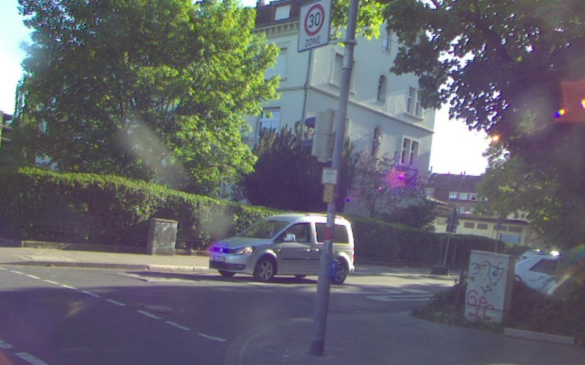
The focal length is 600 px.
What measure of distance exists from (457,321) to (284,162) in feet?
65.4

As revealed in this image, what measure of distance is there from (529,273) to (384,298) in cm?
351

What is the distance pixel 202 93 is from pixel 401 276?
1026 centimetres

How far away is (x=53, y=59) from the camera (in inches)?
820

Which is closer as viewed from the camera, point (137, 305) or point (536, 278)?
point (137, 305)

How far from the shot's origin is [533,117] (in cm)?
1143

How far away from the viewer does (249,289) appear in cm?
1340

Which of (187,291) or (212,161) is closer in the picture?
(187,291)

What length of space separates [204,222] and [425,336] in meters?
10.9

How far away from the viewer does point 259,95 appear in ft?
77.3

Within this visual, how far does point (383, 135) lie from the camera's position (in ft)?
135

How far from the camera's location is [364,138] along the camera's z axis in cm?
3960

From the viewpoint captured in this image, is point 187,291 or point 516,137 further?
point 187,291

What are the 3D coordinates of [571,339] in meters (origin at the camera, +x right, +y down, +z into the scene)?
(4.76, 2.59, 10.18)

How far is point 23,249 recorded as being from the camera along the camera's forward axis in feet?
49.6

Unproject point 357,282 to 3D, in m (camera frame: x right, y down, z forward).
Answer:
(2.05, 3.05, 18.90)

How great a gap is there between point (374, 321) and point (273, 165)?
65.4 ft

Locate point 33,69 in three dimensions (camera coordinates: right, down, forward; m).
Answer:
(-8.14, -3.41, 19.14)

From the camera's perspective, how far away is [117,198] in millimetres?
16939

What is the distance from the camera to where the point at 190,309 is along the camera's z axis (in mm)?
9614

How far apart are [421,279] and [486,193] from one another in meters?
25.7

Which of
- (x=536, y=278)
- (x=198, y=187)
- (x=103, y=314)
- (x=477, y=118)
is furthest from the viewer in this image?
(x=198, y=187)

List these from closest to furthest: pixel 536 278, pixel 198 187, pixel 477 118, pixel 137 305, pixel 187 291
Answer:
pixel 137 305 < pixel 477 118 < pixel 187 291 < pixel 536 278 < pixel 198 187
